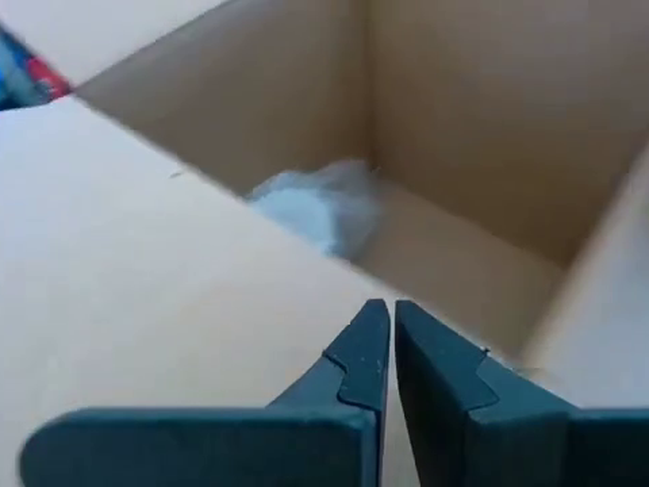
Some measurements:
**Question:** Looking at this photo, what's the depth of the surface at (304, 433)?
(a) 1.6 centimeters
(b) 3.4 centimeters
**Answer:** b

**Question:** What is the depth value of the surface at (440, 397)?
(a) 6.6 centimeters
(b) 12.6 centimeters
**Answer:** a

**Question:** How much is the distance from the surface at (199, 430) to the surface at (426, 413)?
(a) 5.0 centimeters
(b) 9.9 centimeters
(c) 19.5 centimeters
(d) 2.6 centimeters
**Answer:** a

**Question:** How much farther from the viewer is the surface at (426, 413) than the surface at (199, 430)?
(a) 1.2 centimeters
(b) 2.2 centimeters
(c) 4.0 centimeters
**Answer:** c

